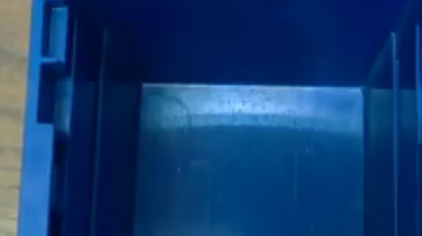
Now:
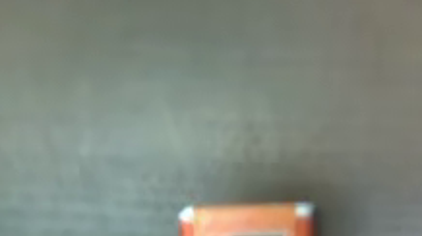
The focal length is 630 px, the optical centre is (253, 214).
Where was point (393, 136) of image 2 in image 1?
out of view
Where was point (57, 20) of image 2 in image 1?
out of view
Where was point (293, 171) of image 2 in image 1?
out of view
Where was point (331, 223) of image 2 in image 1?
out of view
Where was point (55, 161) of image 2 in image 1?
out of view
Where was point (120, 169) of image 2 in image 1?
out of view
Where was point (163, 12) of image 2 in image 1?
out of view
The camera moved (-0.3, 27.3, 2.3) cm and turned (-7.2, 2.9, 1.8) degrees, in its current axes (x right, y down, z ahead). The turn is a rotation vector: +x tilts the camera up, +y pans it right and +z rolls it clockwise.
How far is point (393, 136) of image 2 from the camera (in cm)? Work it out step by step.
Same point in image 1: out of view, so can't triangulate
Estimated depth: about 19.3 cm
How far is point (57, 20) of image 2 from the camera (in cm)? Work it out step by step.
Same point in image 1: out of view, so can't triangulate
Estimated depth: about 19.0 cm
